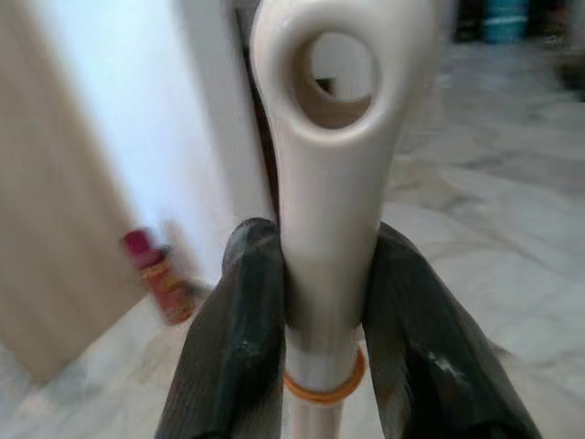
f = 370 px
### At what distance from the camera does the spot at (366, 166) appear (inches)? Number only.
2.5

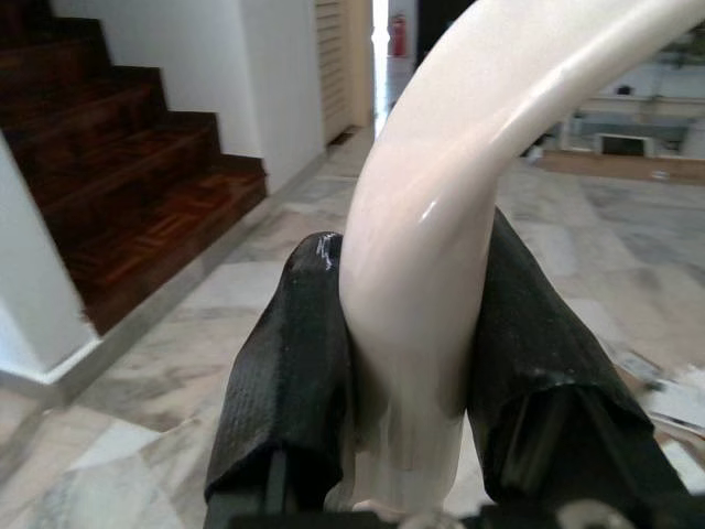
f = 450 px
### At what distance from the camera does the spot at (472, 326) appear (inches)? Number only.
2.5

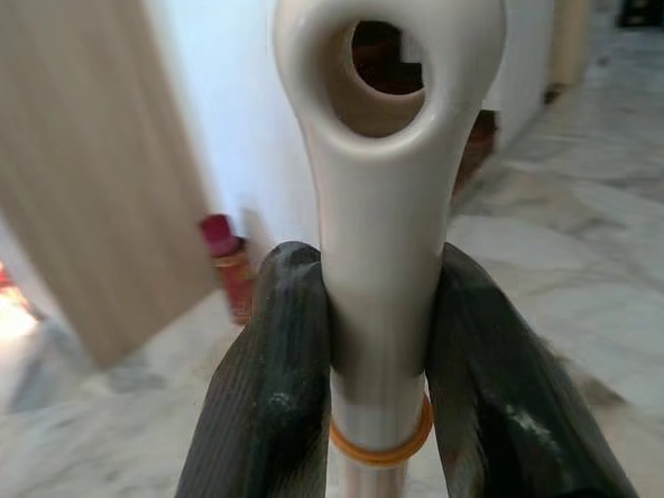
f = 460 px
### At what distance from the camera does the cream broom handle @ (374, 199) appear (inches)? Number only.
2.6

